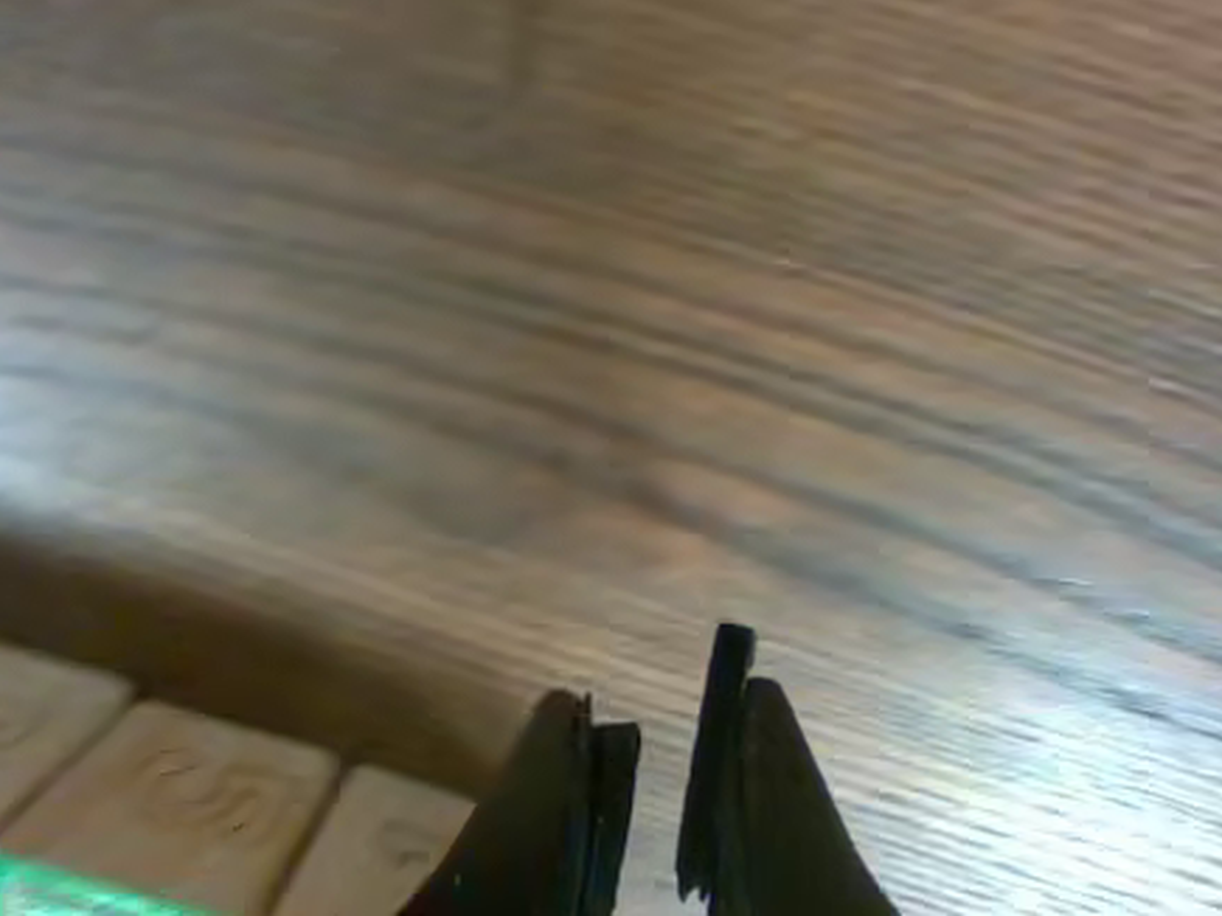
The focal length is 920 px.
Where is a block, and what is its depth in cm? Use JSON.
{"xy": [175, 816], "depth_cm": 10.9}
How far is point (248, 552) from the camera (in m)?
0.120
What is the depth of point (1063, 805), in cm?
12.0
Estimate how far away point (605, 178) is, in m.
0.104
